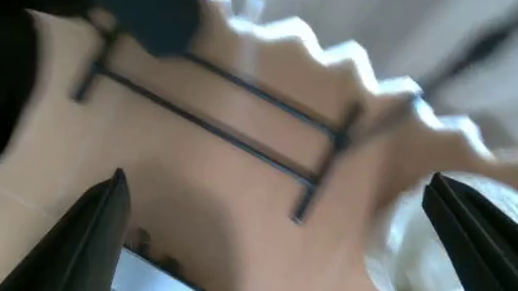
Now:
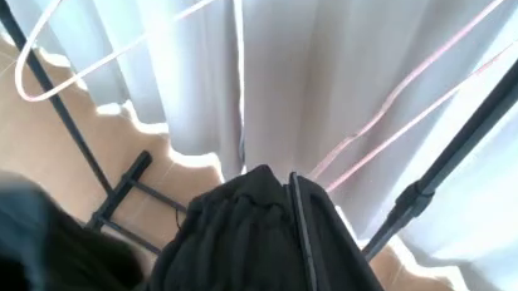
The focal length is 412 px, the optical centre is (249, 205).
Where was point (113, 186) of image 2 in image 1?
[106, 31]
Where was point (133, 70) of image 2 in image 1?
out of view
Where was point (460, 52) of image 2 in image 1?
out of view
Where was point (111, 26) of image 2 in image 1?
out of view
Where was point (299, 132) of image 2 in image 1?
out of view
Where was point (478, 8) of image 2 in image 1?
out of view
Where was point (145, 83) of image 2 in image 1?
out of view
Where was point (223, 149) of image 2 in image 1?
out of view
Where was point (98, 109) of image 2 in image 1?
out of view
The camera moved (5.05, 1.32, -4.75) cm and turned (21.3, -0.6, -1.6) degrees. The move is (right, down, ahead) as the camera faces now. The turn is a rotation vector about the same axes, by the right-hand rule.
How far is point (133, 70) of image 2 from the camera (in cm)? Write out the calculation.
Same point in image 1: out of view, so can't triangulate
Depth by eye ~ 117.6 cm
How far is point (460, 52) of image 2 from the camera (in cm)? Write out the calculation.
Same point in image 1: out of view, so can't triangulate
Depth by eye ~ 59.8 cm
